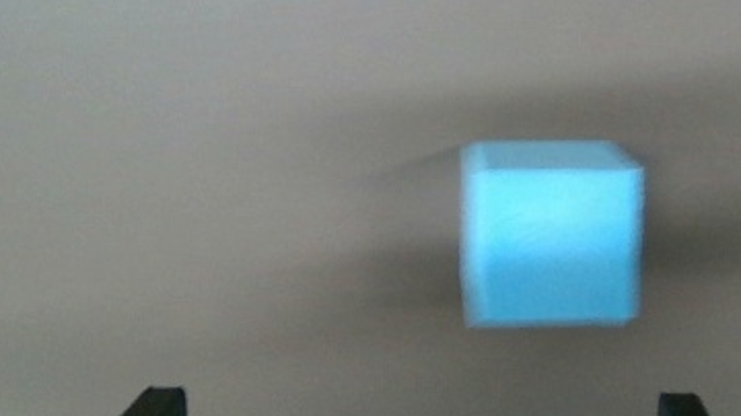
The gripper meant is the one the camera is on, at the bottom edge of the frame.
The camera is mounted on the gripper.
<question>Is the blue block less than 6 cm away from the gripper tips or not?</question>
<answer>no</answer>
